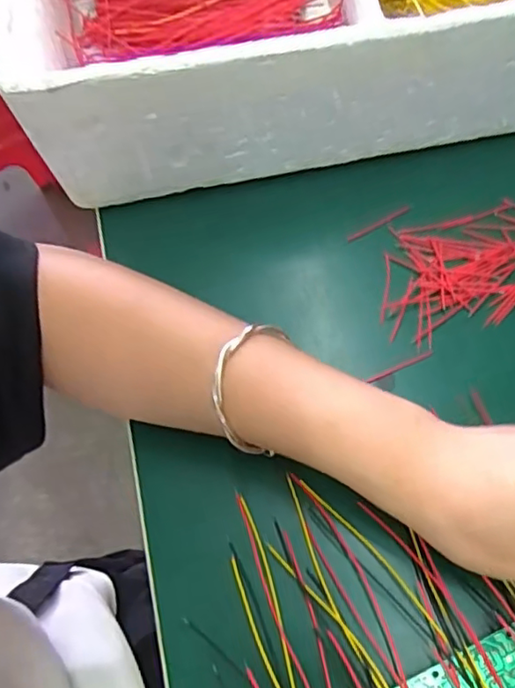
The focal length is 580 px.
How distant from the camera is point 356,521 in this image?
25.7 cm

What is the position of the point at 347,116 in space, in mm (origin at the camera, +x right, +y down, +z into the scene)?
(57, -123, 342)

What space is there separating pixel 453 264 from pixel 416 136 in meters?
0.09

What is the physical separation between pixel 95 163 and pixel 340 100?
138mm

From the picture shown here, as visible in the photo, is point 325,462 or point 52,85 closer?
point 325,462

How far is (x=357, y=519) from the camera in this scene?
0.26m

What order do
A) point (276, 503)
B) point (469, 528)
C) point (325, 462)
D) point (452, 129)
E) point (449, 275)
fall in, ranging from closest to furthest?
point (469, 528) < point (325, 462) < point (276, 503) < point (449, 275) < point (452, 129)

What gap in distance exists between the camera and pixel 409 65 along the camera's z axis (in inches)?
12.51

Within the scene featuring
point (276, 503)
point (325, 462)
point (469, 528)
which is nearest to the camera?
point (469, 528)

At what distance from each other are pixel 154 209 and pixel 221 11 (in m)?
0.14

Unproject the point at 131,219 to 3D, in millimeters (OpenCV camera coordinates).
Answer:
(-69, -71, 399)

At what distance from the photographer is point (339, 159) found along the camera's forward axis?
370 millimetres

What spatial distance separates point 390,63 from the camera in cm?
31.7

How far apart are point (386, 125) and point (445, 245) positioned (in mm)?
78

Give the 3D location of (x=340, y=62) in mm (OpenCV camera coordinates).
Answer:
(49, -140, 317)

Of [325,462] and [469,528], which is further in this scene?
[325,462]

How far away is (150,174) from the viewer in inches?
14.50

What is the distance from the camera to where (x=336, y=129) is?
0.35 meters

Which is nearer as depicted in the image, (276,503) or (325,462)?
(325,462)

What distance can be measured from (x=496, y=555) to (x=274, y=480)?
117 millimetres

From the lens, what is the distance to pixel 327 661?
222mm

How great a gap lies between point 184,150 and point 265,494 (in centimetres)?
19.7

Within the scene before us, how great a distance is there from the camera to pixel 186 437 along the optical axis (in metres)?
0.29
